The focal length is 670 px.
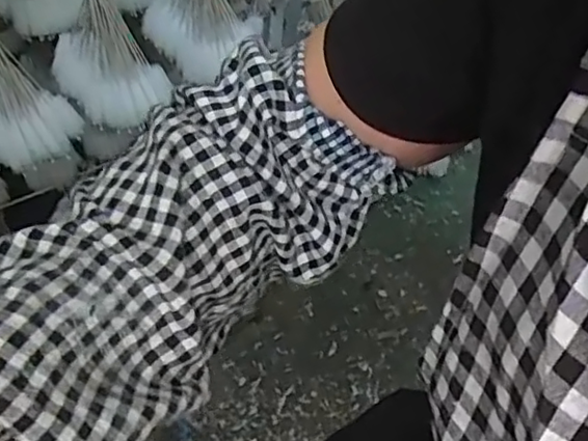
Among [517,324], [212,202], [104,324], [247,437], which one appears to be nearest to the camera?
[517,324]

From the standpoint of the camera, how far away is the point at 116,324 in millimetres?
281

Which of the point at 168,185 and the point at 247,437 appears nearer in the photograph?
the point at 168,185

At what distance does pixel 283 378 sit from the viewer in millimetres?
1221

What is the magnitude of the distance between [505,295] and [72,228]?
0.564ft

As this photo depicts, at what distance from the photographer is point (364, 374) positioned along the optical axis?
1241 mm

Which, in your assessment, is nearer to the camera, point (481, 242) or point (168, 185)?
point (481, 242)

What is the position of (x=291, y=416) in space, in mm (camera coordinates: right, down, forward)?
(-5, 338, 1173)

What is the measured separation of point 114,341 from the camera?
0.280 metres

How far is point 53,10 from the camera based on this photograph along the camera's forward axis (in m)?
0.952

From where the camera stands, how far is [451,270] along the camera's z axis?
1419 millimetres

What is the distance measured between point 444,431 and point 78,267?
16.6 cm

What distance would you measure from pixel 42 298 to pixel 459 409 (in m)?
0.169

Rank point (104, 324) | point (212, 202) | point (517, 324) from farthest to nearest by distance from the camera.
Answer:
1. point (212, 202)
2. point (104, 324)
3. point (517, 324)

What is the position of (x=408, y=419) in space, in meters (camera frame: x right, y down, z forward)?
(0.077, 0.133, 0.455)

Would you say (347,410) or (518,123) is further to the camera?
(347,410)

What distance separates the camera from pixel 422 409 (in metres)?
0.461

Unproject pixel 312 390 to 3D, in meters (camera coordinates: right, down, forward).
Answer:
(0.032, 0.303, 1.212)

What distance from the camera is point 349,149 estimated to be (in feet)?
1.103

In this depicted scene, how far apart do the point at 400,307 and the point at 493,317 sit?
1.115 m

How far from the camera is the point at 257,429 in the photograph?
3.772 ft

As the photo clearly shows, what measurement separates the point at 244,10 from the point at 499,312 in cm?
143.4

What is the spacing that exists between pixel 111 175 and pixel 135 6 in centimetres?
76.1
